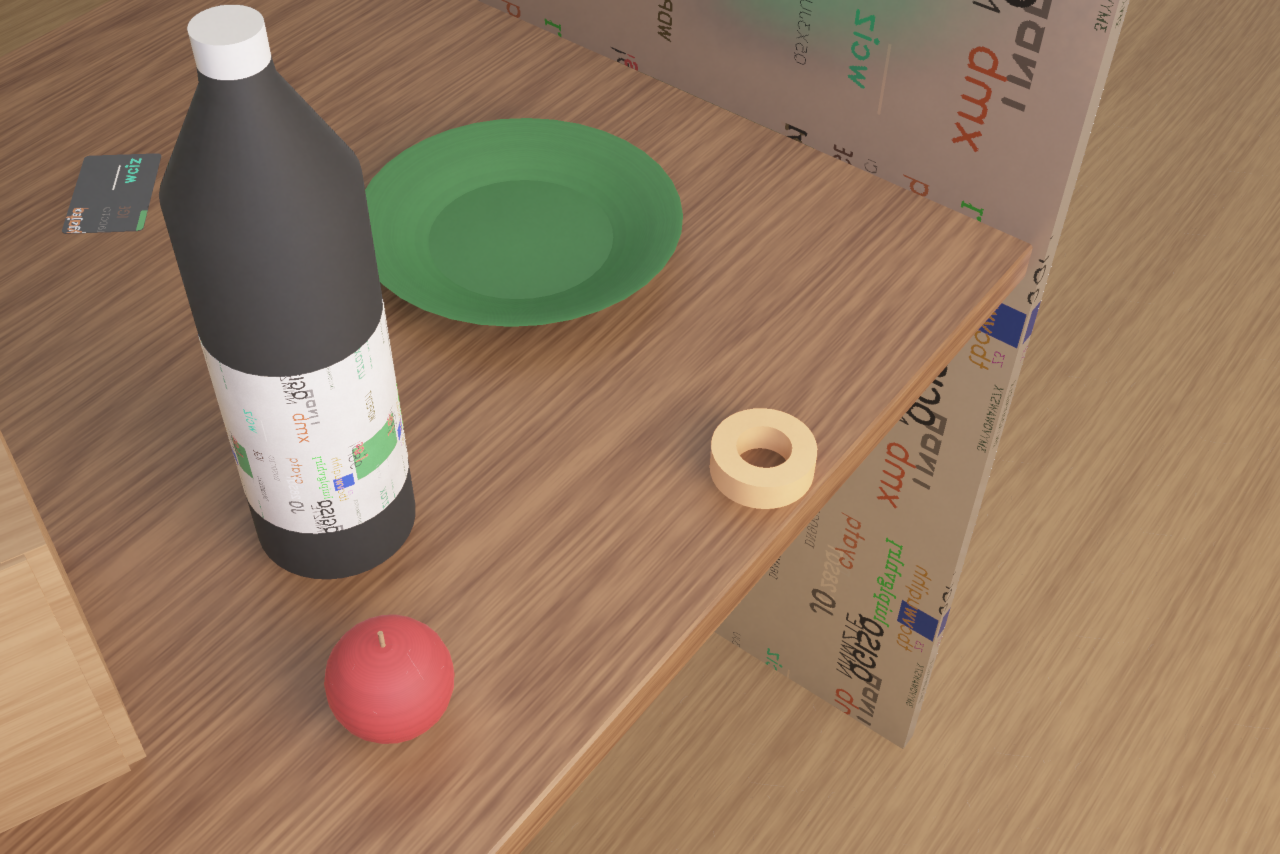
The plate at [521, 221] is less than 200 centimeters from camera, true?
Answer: Yes.
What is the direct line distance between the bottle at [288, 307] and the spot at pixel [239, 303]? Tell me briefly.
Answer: Best guess: 2.1 centimeters.
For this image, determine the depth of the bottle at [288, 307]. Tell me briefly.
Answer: Looks like 62.8 centimeters.
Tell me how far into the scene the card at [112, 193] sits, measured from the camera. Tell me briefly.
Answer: That's 99.2 centimeters.
